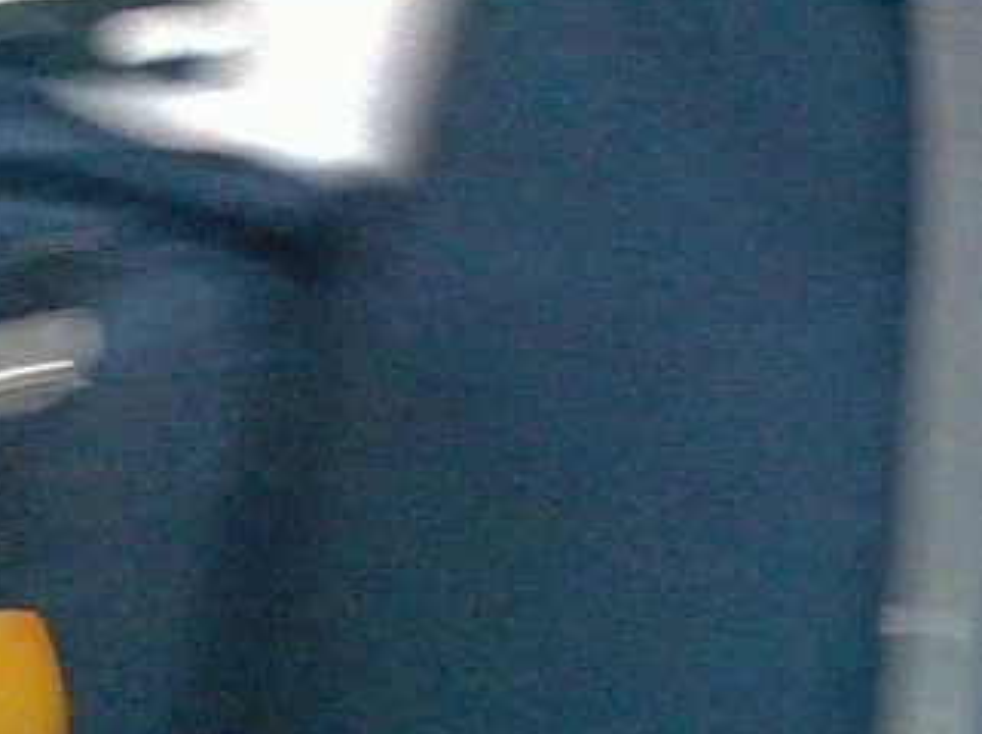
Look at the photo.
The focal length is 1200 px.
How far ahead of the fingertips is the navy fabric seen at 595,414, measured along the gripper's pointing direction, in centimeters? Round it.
Along the tool axis, the navy fabric seen at 595,414 sits beyond the tool tip by 10 cm.
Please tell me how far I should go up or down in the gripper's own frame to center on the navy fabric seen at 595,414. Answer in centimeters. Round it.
The TCP, moving up or down in the gripper frame to center on the navy fabric seen at 595,414, needs to go 5 cm down.
